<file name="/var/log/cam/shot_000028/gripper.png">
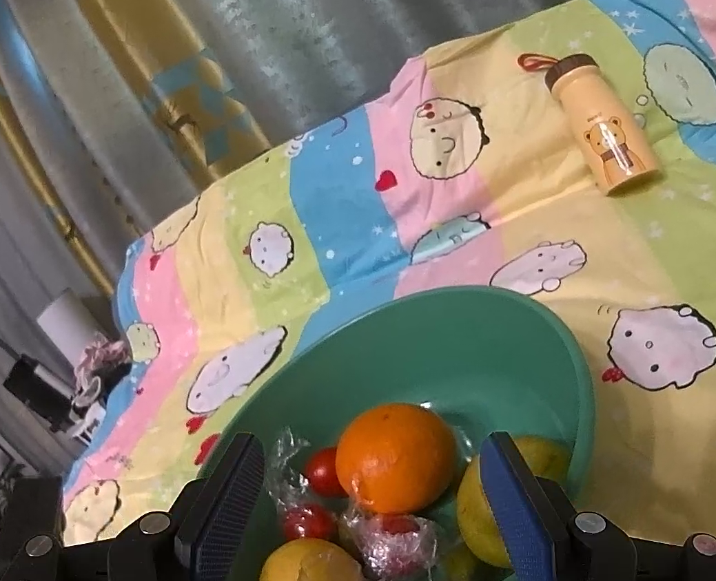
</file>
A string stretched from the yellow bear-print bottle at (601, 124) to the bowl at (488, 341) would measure 269 mm.
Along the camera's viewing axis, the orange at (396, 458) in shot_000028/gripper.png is 188 mm out.
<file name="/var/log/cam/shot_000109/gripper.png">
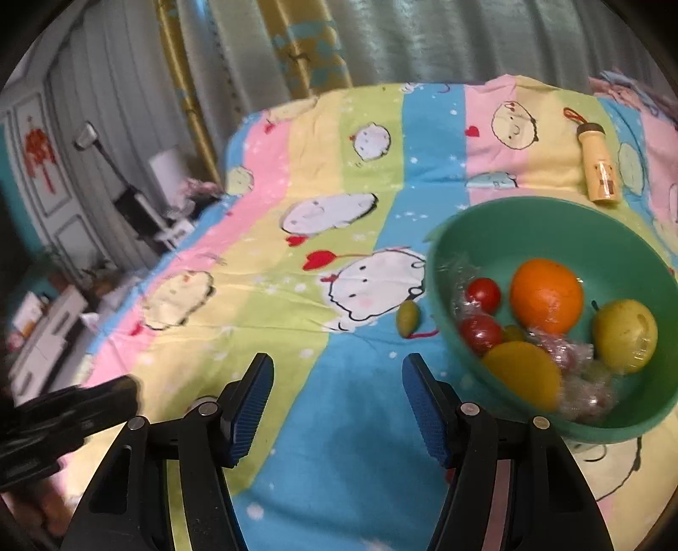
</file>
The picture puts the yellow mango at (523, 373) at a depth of 104 mm.
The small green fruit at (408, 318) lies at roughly 199 mm from the camera.
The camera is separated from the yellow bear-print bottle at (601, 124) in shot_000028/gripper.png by 327 mm.
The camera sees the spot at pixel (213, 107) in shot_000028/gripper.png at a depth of 936 mm.
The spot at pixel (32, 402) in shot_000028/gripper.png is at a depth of 1137 mm.
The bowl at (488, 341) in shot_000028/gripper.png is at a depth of 212 mm.
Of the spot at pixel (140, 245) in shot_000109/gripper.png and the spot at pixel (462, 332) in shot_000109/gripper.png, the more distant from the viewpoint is the spot at pixel (140, 245) in shot_000109/gripper.png.
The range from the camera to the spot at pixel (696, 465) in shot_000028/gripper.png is 129 mm.
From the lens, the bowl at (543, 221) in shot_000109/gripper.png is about 172 mm away.
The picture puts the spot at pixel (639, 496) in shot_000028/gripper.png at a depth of 137 mm.
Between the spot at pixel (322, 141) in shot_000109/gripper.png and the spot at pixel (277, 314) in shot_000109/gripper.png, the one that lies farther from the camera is the spot at pixel (322, 141) in shot_000109/gripper.png.
